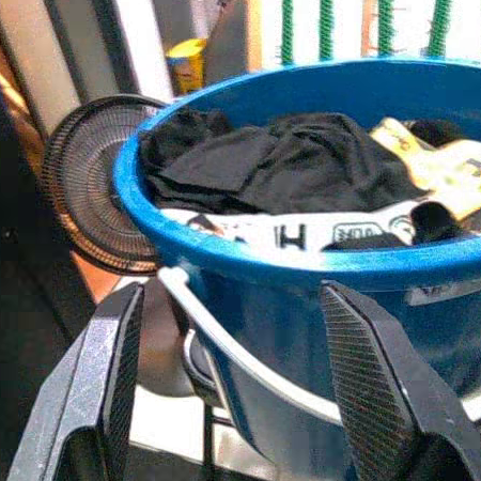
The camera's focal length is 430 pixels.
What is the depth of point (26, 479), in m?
0.06
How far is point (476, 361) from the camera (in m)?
0.23
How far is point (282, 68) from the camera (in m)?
0.43
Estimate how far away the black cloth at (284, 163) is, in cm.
31.8
